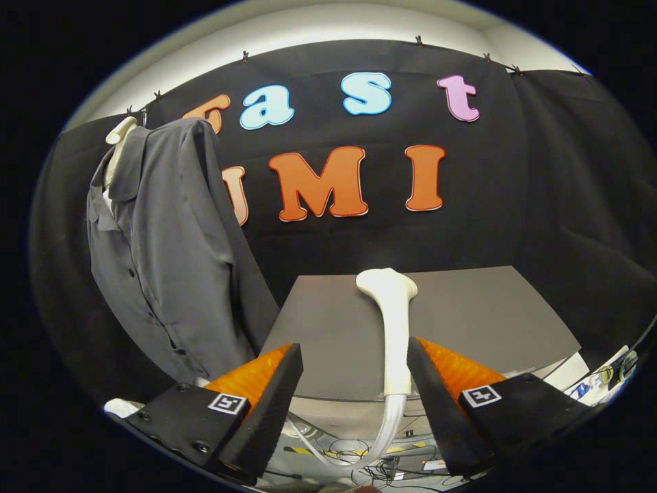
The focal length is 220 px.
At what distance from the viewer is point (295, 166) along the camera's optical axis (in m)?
0.865

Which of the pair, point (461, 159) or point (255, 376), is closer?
point (255, 376)

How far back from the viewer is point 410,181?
893mm

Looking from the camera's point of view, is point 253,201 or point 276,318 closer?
point 276,318

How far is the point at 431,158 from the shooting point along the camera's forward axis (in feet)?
2.753

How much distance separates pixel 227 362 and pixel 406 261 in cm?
95.4

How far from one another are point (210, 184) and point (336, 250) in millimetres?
811

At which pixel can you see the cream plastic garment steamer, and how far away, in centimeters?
(395, 329), 28.9 centimeters

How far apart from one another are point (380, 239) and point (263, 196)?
1.885 ft

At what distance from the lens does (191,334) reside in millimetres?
298

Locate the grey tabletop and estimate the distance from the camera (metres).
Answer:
(490, 308), 0.311 metres

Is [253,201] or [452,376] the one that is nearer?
[452,376]

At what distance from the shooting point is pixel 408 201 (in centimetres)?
93.7

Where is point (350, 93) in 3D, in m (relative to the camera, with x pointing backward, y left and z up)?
(-0.717, -0.064, 0.730)

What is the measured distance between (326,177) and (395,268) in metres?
0.597

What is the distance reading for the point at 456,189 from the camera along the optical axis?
2.936ft

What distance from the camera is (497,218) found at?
91.3 cm

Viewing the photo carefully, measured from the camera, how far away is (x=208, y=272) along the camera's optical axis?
26.0 cm

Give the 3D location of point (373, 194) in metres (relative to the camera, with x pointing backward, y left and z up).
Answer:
(-0.921, -0.187, 0.258)
